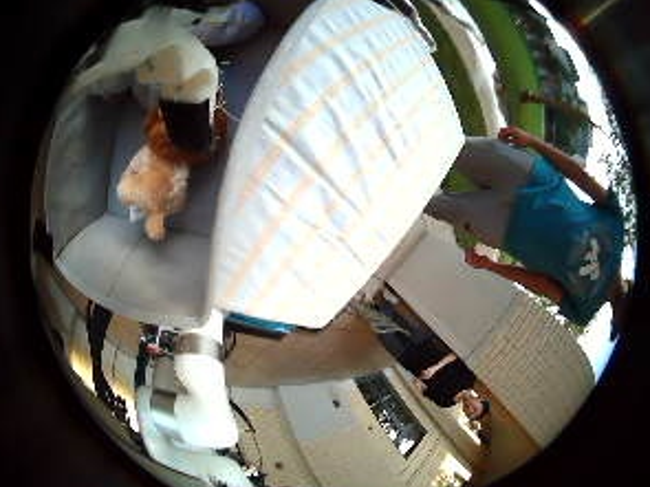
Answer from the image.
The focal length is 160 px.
[INFO] camera-nearest of the point at (371, 135) and the point at (261, 283): The point at (371, 135).
[INFO] sensor-to-point at (439, 325) distance: 122.0 centimeters.
[INFO] line length the point at (230, 298) to the point at (197, 126): 29.6 centimeters.
